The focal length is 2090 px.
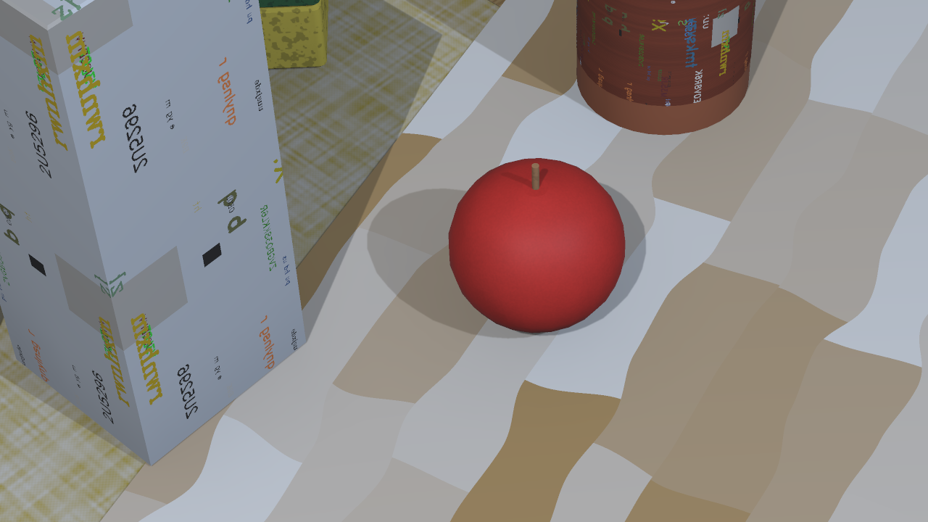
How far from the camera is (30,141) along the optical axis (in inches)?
24.00

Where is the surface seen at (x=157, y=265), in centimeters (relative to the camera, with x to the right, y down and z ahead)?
(-9.4, 0.1, 64.5)

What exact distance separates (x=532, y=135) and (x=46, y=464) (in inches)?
8.87

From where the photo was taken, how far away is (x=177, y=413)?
0.693 meters

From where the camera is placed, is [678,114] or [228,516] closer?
[228,516]

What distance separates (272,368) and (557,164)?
12.1cm

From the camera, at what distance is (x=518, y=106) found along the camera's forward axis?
0.811 meters

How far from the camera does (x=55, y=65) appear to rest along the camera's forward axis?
567mm

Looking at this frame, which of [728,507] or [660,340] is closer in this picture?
[728,507]

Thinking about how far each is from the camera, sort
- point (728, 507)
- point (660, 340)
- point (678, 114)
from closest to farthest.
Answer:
1. point (728, 507)
2. point (660, 340)
3. point (678, 114)

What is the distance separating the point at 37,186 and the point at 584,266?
0.183 meters

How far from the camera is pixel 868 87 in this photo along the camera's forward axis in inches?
31.94

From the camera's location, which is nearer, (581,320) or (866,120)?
(581,320)

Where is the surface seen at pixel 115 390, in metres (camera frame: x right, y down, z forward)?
(-0.113, 0.042, 0.679)

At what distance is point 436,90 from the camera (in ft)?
2.687

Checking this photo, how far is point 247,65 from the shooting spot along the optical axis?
63.0 centimetres

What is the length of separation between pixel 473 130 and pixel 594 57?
0.180 feet

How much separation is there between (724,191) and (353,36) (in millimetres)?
170

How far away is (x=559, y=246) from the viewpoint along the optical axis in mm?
692

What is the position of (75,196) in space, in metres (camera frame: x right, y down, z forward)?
(-0.113, -0.019, 0.610)

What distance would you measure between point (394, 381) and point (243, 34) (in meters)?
0.152

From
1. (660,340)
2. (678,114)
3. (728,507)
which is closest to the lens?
(728,507)

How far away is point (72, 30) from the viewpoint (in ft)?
1.854
